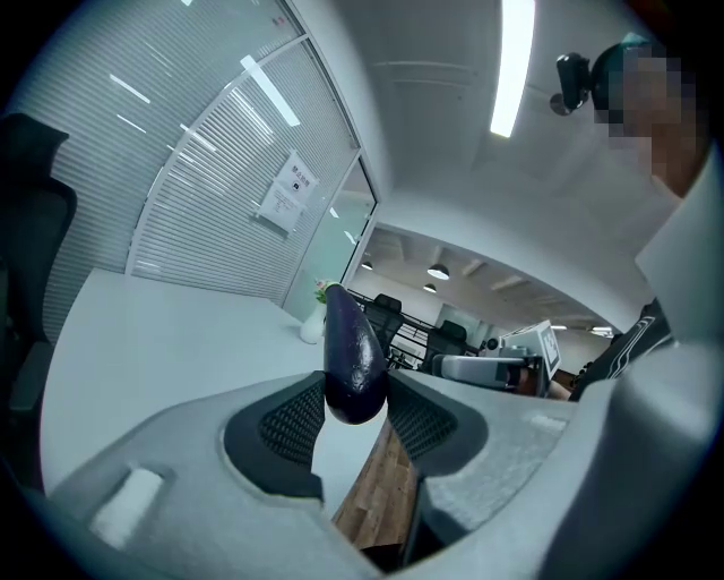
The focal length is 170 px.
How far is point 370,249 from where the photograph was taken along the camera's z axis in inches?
206.38

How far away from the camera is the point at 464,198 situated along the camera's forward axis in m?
2.281

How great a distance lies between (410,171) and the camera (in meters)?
2.615

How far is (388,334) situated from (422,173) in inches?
106.58

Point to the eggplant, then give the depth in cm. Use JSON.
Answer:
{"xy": [354, 360], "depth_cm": 10.1}

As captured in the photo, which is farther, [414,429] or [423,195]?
[423,195]

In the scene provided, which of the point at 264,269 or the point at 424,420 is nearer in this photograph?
the point at 424,420

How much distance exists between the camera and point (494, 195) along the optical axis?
84.30 inches

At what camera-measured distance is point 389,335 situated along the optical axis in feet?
6.681

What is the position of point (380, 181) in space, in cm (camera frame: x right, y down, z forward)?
(28.4, -151.4, 220.1)

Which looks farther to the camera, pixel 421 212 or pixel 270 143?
pixel 421 212

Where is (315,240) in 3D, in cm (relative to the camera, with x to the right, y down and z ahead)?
(-42.2, -43.6, 151.6)

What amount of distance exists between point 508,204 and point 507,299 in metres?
3.532

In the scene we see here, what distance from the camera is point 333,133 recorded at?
1140 millimetres

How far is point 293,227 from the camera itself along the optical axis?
3.994 feet

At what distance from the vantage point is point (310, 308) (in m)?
1.923

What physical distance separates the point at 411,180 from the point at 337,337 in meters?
3.209

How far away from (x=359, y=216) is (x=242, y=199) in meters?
1.647
